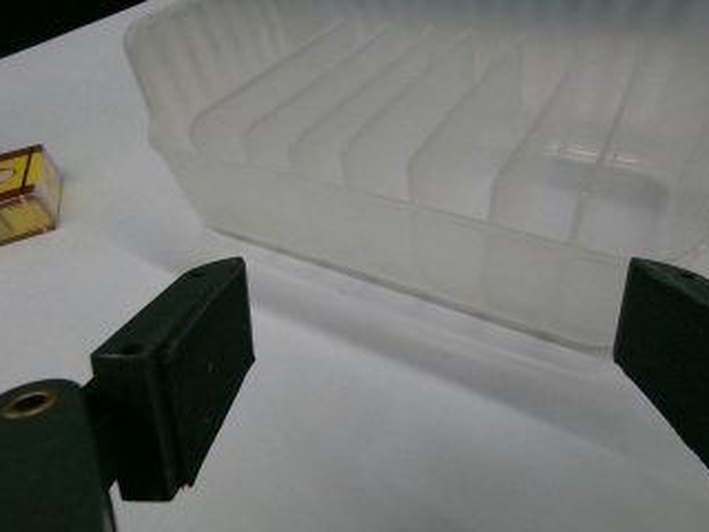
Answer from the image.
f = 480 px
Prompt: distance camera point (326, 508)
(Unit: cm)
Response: Point (326, 508) sits about 14.4 cm away.

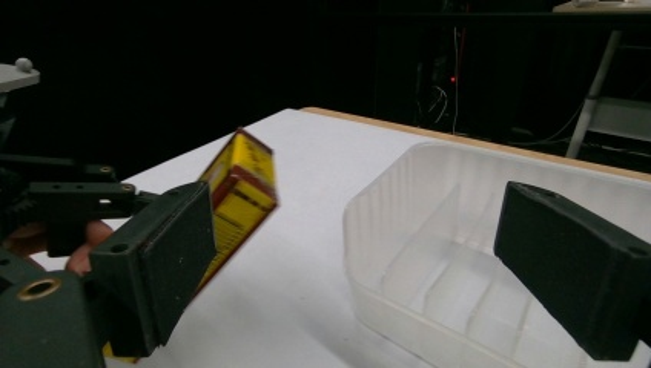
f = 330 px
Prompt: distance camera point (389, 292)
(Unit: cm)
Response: Point (389, 292) sits about 21.5 cm away.

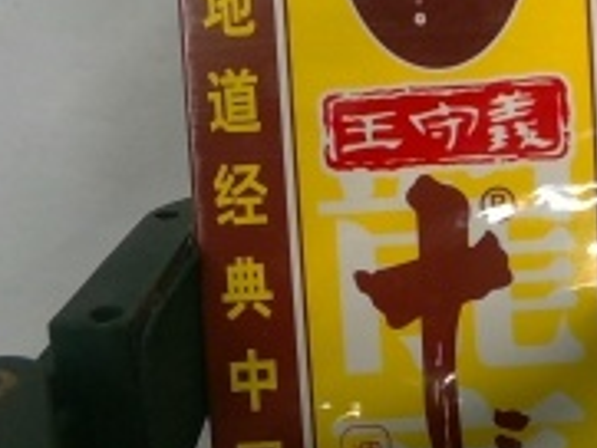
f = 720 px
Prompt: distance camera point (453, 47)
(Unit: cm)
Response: Point (453, 47) sits about 7.6 cm away.

